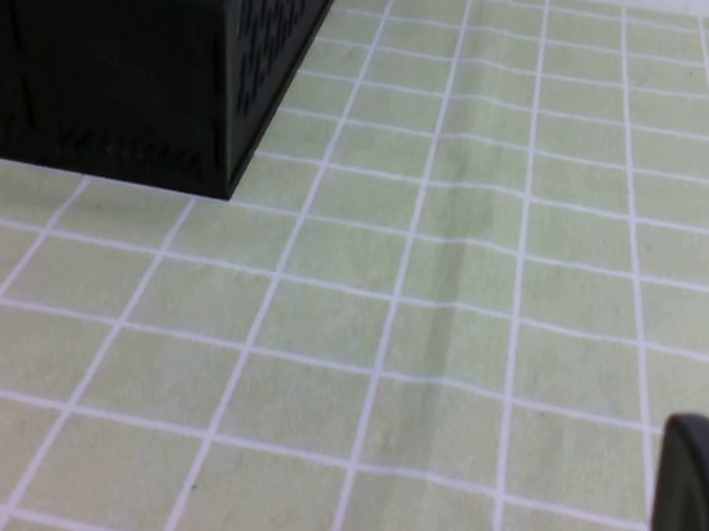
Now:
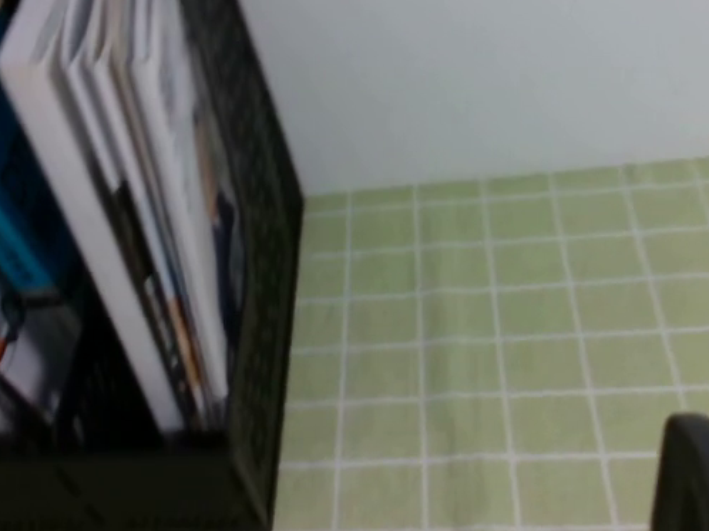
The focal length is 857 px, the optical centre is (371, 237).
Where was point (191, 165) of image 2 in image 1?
out of view
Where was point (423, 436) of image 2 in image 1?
[430, 163]
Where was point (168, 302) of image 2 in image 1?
out of view
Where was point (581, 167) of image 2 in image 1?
[659, 7]
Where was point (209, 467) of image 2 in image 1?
[189, 24]
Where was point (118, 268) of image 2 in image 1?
out of view
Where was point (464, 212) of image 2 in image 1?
[522, 13]
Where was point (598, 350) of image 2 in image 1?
[648, 141]
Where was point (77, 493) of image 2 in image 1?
[19, 46]
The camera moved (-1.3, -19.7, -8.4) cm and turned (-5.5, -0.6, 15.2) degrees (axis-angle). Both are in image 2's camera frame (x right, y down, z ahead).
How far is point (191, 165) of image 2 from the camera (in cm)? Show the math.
In image 1: out of view, so can't triangulate
Estimated depth ≈ 37.0 cm
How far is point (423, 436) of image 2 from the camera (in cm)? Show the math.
In image 1: (430, 163)
Lens distortion: small
With the camera's turn undone = (430, 163) rotated by (5.5, 0.6, -15.2) degrees = (407, 66)
Disparity in y = 66 - 436 = -370 px
Pixels from centre = 66 - 237 = -171 px
Depth = (focal length * move down - pixels from centre * move ahead) / disparity = (857 * (-19.7) - (-171) * (-8.4)) / (-370) = (-16882.9 - 1436.4) / (-370) = -18319.3 / (-370) = 49.5 cm
